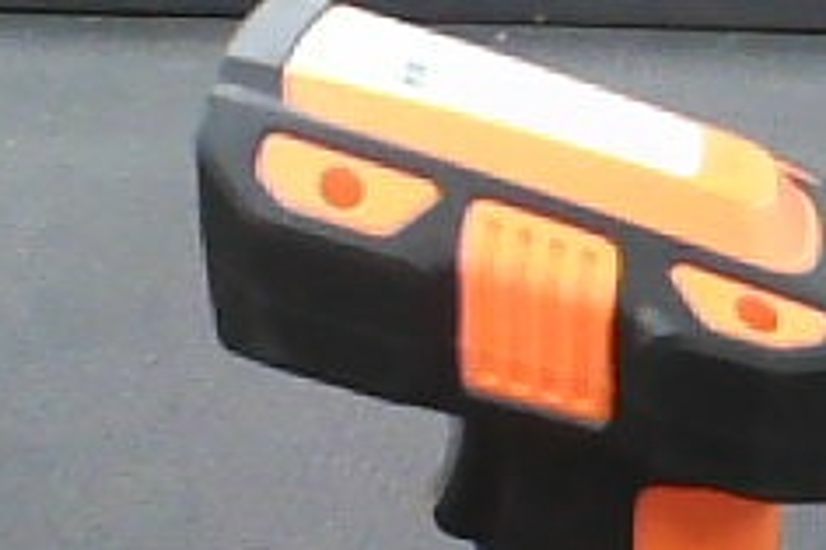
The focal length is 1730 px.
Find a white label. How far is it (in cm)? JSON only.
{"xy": [365, 54], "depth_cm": 25.2}
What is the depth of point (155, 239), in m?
0.627
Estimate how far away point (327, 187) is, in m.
0.236
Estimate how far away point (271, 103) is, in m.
0.242
